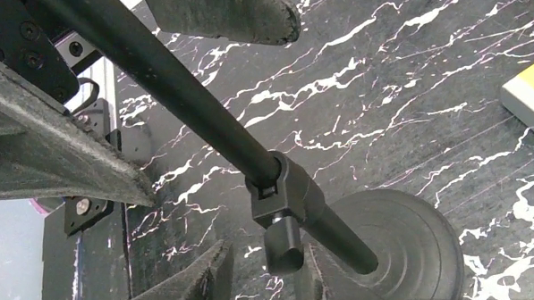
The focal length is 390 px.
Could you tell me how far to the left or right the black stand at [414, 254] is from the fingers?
My estimate is 93 mm to the right.
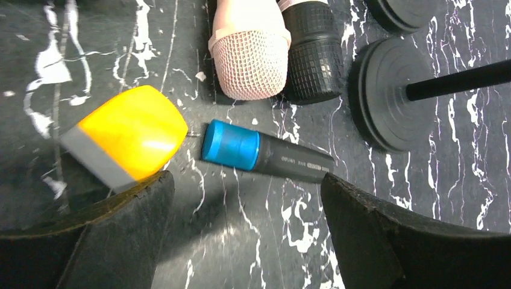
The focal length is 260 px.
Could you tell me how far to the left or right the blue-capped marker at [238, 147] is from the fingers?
My estimate is 5 mm to the left.
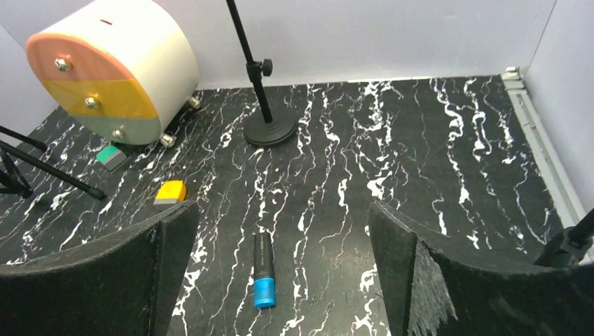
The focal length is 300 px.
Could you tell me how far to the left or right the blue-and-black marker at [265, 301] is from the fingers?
My estimate is 32 mm to the left.
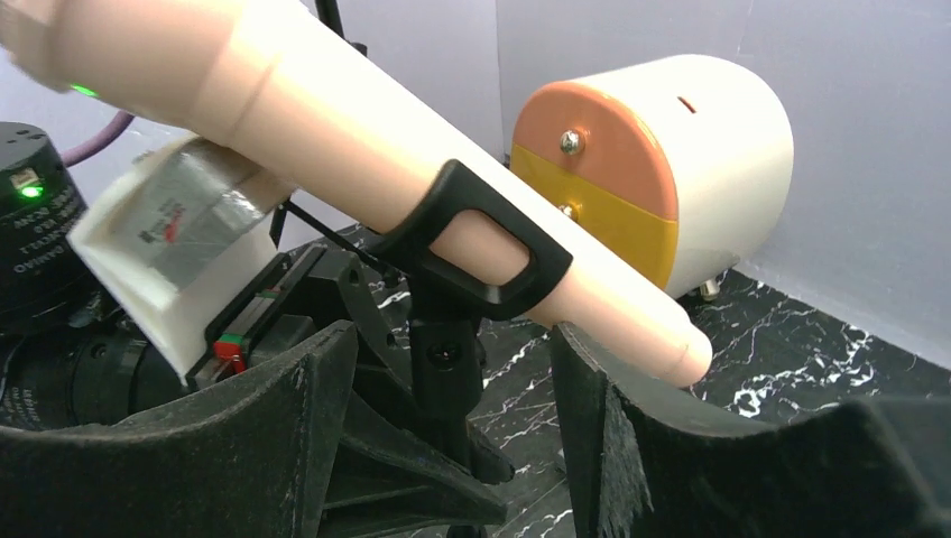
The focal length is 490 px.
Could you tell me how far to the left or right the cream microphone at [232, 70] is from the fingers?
My estimate is 39 mm to the left.
